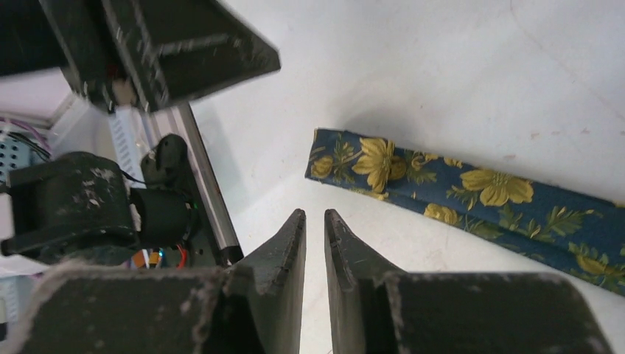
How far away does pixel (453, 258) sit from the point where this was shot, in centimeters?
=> Approx. 23.1 cm
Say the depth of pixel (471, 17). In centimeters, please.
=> Approx. 24.3 cm
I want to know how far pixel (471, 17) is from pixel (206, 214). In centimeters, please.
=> Approx. 30.9 cm
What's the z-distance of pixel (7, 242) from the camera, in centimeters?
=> Approx. 21.4 cm
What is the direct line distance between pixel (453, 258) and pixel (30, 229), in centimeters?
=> Approx. 30.3 cm
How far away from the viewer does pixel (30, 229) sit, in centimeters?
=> Approx. 22.2 cm
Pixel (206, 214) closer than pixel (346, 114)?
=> No
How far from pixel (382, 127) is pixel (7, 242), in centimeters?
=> Approx. 28.5 cm
